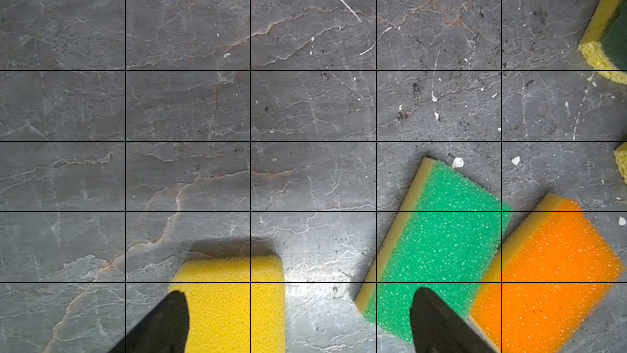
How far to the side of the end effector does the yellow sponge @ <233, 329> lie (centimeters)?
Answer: Left: 3.9 cm.
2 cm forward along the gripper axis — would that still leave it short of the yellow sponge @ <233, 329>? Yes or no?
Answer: Yes.
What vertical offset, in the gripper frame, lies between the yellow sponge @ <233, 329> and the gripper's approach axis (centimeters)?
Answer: Down: 8.3 cm.
